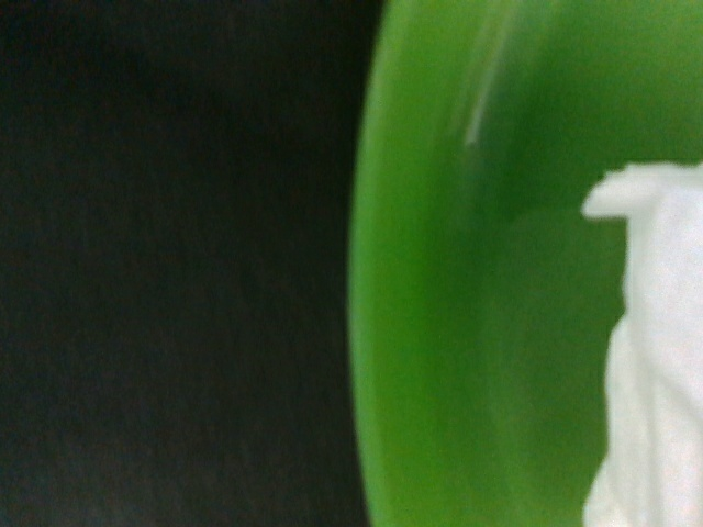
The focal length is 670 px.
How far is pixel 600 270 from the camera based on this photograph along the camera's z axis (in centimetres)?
8.2

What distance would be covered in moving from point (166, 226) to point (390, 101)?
0.04 m

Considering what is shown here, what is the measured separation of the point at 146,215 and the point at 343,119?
28mm

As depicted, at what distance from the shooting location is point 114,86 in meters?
0.09

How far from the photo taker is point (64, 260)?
0.09m

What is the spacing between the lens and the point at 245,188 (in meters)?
0.09

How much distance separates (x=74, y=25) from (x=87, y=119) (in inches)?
0.47

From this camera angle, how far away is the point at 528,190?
0.267 feet

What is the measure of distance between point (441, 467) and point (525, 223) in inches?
1.21

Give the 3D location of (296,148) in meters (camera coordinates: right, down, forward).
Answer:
(-0.007, -0.015, 0.086)

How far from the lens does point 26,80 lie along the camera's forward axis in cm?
8.6

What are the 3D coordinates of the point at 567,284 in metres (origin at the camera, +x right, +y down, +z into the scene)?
(0.026, 0.002, 0.082)

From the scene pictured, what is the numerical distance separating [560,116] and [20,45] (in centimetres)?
6.8

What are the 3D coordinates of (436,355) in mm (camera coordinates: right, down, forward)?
(10, 11, 78)

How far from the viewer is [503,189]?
8.2 cm

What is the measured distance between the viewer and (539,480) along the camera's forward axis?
0.08 meters

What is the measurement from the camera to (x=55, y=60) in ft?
0.28

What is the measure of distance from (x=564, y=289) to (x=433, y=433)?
0.94 inches
